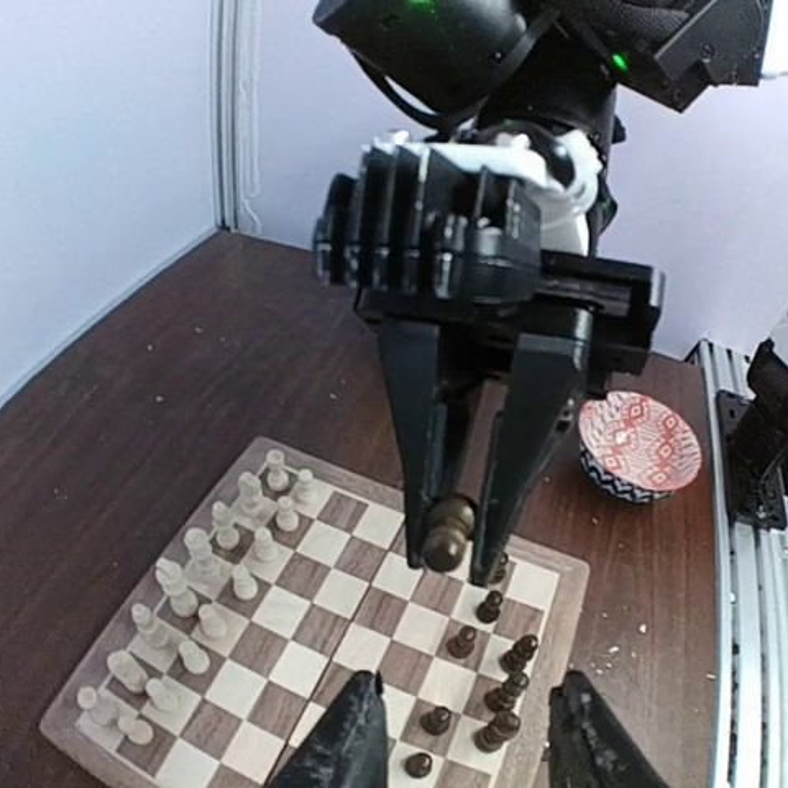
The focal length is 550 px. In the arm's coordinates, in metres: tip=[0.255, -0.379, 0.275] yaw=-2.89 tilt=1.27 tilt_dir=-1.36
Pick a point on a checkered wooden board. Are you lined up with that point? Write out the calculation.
Checkered wooden board: pixel (340, 606)
Where the gripper would land if lowered vertically: below the image
Gap right in the image ≈ -0.053 m
Gap up in the image ≈ 0.135 m
Image right, in the arm's axes = (cos(yaw), sin(yaw)) = (cos(-2.89), sin(-2.89)) = (-0.969, -0.249)
Image up, in the arm's axes = (-sin(yaw), cos(yaw)) = (0.249, -0.969)
Move = gap right × image right + gap up × image up = -0.053 × (-0.969, -0.249) + 0.135 × (0.249, -0.969) = (0.085, -0.118) m
Target = tip + move = (0.255, -0.379) + (0.085, -0.118) = (0.340, -0.497) m
Distance to move = √(0.085² + (-0.118)²) = 0.145 m
Lined up (within 0.02 m)? 0.145 ≥ 0.02, so no
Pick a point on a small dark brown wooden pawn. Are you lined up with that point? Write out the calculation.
Small dark brown wooden pawn: pixel (460, 647)
Where the gripper would land if lowered vertically: below the image
Gap right in the image ≈ 0.026 m
Gap up in the image ≈ 0.112 m
Image right, in the arm's axes = (cos(yaw), sin(yaw)) = (cos(-2.89), sin(-2.89)) = (-0.969, -0.249)
Image up, in the arm's axes = (-sin(yaw), cos(yaw)) = (0.249, -0.969)
Move = gap right × image right + gap up × image up = 0.026 × (-0.969, -0.249) + 0.112 × (0.249, -0.969) = (0.003, -0.115) m
Target = tip + move = (0.255, -0.379) + (0.003, -0.115) = (0.258, -0.494) m
Distance to move = √(0.003² + (-0.115)²) = 0.115 m
Lined up (within 0.02 m)? 0.115 ≥ 0.02, so no
